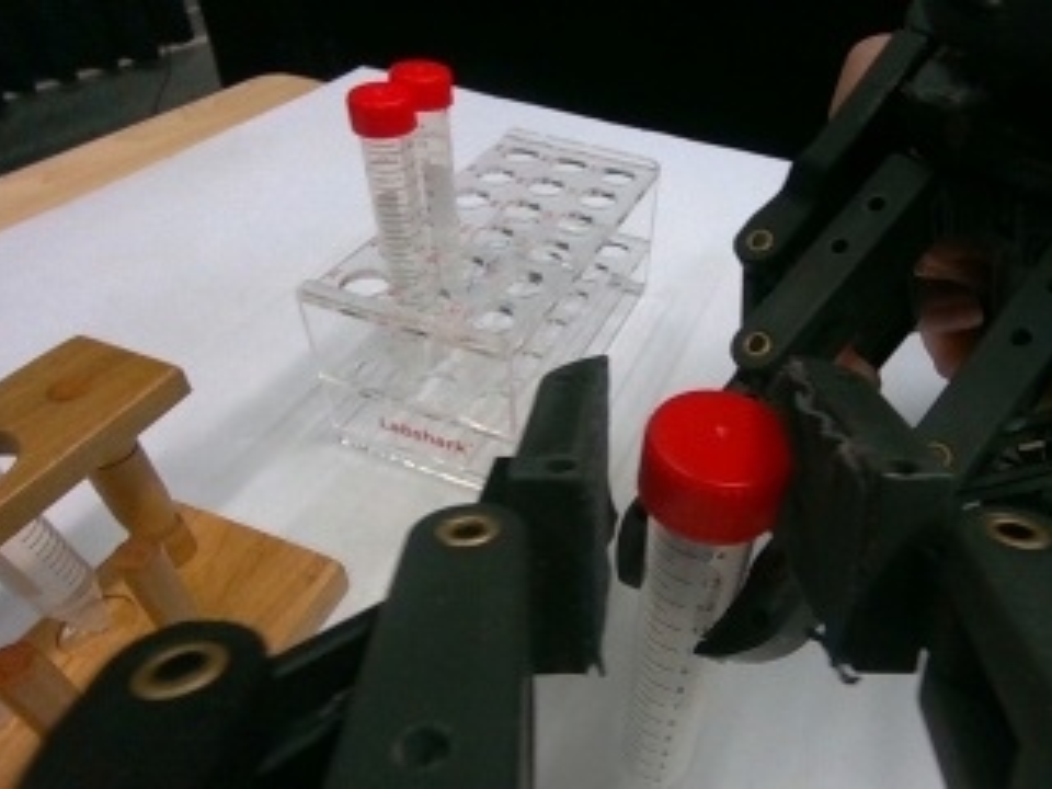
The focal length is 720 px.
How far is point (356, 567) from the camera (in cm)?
24.4
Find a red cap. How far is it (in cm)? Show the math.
Position in the image: (715, 455)
Endpoints: (713, 392), (713, 544)
Size in pixels = 544 - 392 = 152 px
Actual size ≈ 2.0 cm
Depth = focal length × actual size / size in pixels = 720 × 2.0 / 152 = 9.5 cm
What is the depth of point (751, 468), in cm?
8.7
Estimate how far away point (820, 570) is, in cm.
8.2
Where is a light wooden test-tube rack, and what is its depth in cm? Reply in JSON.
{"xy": [67, 412], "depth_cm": 17.0}
